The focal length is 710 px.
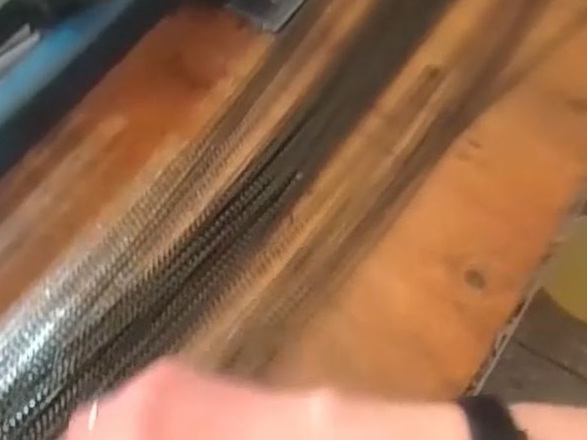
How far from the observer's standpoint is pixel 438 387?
407 mm

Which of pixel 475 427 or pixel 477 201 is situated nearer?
pixel 475 427

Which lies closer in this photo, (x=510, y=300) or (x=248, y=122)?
(x=510, y=300)

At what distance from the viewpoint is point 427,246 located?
44.3 centimetres

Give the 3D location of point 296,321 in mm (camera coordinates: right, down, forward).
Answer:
(1, 61, 424)

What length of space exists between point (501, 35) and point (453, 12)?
0.039 m

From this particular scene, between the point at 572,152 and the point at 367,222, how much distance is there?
145mm

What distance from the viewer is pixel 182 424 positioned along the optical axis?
0.997 feet

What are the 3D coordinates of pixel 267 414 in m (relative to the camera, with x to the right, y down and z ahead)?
(-0.012, 0.088, 0.319)

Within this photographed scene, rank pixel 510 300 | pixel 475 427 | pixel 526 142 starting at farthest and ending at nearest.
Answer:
pixel 526 142 > pixel 510 300 > pixel 475 427

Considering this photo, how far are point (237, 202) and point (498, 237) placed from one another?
0.166 m

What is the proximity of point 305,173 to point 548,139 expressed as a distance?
0.164 meters

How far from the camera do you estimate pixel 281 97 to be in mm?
499

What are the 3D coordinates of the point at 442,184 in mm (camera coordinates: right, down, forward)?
(97, -23, 464)

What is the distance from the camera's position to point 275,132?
0.487m

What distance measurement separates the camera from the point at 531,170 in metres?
0.464

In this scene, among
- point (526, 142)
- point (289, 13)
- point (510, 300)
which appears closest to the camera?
point (510, 300)

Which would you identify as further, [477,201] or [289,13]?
[289,13]

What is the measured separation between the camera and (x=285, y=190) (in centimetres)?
46.7

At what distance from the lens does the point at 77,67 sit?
0.432 meters

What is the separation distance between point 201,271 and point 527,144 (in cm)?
23.2

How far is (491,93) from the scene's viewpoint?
19.85 inches

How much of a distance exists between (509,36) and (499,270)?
18.8 cm
